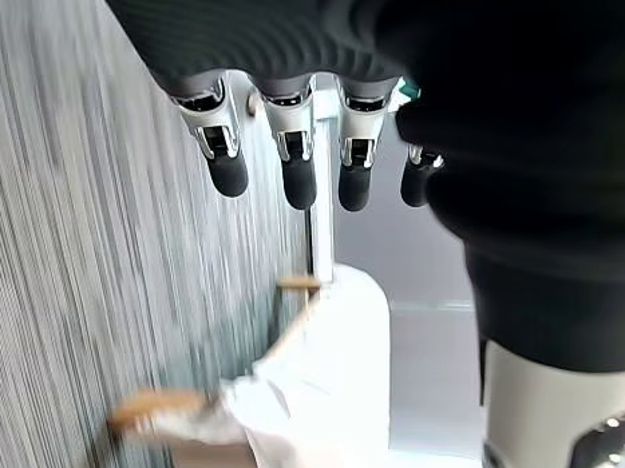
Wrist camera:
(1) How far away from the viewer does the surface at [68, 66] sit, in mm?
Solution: 736 millimetres
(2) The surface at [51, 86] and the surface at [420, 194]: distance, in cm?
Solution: 72.5 centimetres
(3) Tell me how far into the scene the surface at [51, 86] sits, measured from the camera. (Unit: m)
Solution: 0.710 metres
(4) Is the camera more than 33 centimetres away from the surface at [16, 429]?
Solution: Yes
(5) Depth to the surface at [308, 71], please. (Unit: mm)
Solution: 99 millimetres
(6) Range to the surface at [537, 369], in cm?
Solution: 7.2 centimetres
